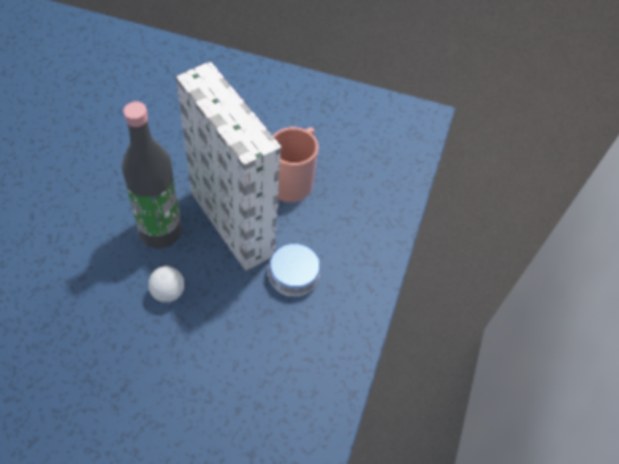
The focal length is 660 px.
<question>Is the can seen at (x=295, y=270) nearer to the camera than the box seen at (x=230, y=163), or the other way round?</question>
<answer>box</answer>
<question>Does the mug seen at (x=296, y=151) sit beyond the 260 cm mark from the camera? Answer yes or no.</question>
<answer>no</answer>
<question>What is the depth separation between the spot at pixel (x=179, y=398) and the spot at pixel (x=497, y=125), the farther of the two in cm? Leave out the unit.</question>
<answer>147.7</answer>
